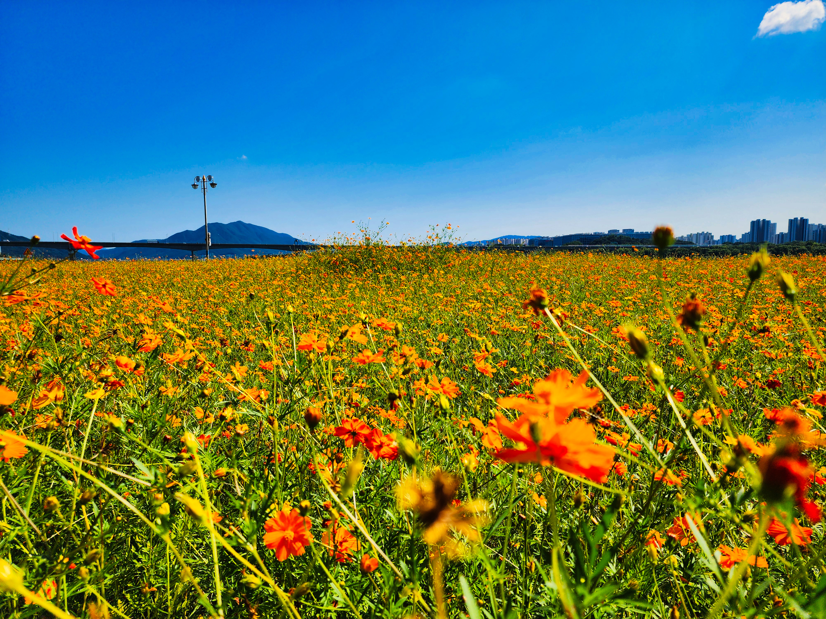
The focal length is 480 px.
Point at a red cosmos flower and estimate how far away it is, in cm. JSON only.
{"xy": [789, 466], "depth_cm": 17.9}
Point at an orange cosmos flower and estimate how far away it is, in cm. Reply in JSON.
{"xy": [557, 446], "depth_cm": 23.7}
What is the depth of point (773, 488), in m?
0.18
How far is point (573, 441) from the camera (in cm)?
24.0
